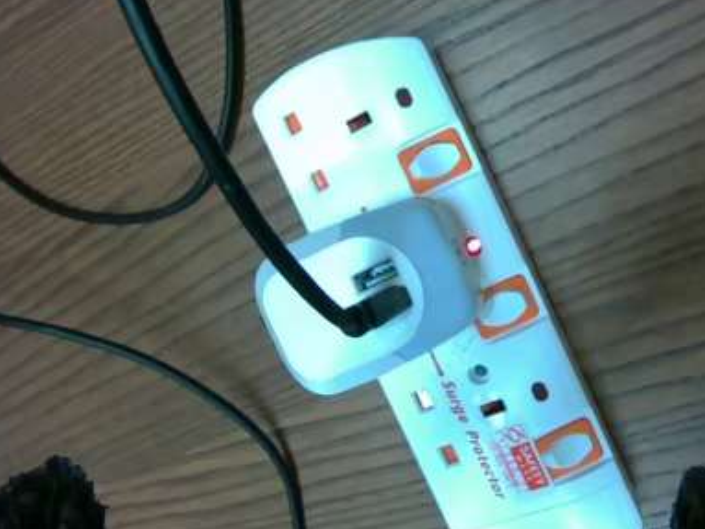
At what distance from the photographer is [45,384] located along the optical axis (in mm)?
313

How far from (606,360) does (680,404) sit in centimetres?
2.9

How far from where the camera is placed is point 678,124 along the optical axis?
0.191 meters

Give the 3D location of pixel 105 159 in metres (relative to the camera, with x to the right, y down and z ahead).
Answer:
(-0.110, -0.047, 0.274)

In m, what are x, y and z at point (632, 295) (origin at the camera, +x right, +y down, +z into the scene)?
(0.099, 0.011, 0.204)

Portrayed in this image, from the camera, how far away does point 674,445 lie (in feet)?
0.679

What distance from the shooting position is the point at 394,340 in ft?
0.574

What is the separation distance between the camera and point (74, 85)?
10.76 inches

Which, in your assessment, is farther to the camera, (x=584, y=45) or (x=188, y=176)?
(x=188, y=176)

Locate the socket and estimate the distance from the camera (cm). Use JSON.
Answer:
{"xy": [529, 408], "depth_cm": 19.8}

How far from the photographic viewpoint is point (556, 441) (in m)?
0.197

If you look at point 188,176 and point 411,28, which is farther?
point 188,176

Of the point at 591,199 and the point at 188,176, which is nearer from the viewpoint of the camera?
the point at 591,199

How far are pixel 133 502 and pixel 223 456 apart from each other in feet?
0.212

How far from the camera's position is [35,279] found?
0.302 m

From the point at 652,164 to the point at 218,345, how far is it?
190mm

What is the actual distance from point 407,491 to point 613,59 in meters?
0.184

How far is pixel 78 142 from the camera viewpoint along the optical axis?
0.912 feet
